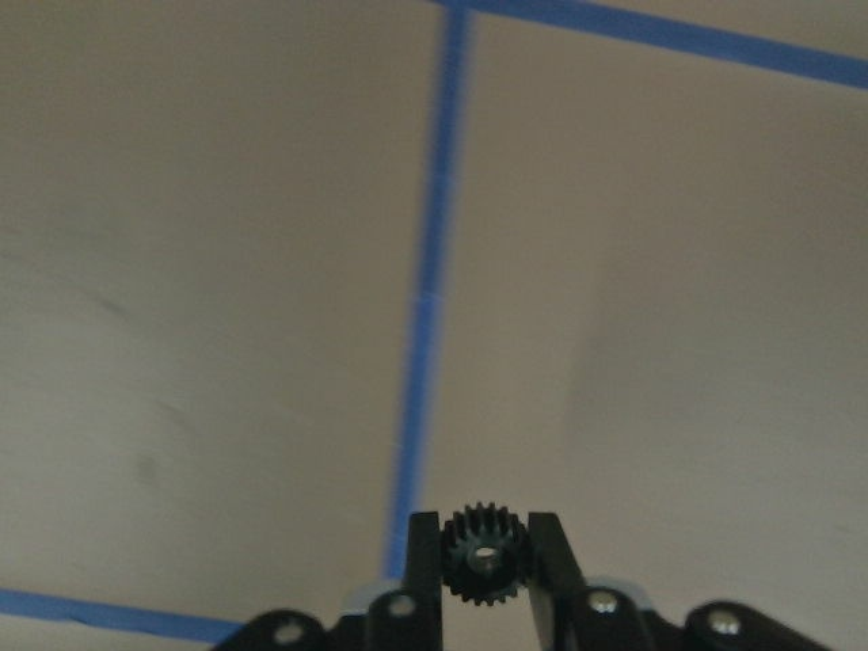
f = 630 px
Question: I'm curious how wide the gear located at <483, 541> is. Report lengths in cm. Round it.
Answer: about 2 centimetres

